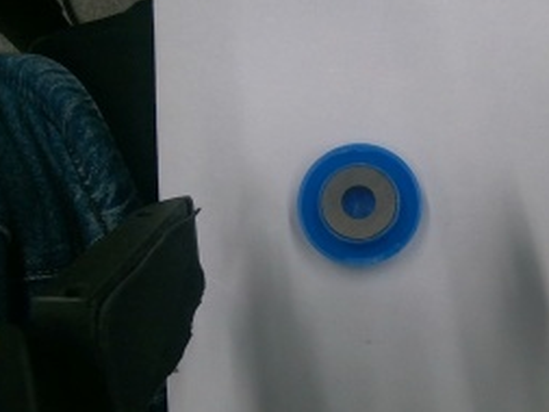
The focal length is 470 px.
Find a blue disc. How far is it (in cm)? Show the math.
Location: (359, 200)
Edges: (298, 204), (419, 204)
Span in pixels = 419 − 298 = 121 px
Real span ≈ 2.8 cm
Distance = focal length × real span / span in pixels = 470 × 2.8 / 121 = 10.9 cm
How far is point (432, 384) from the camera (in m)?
0.107
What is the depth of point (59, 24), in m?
0.392
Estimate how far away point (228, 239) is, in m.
0.117
